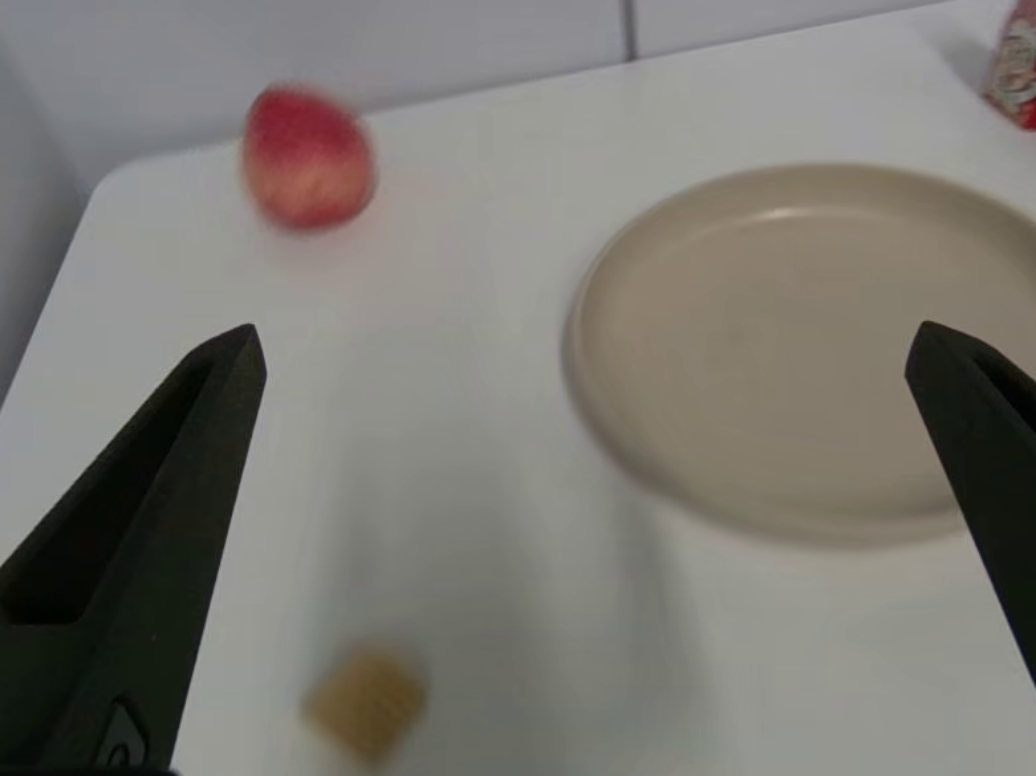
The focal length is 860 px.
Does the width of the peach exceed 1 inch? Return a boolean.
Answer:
true
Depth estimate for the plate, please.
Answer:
15.8 inches
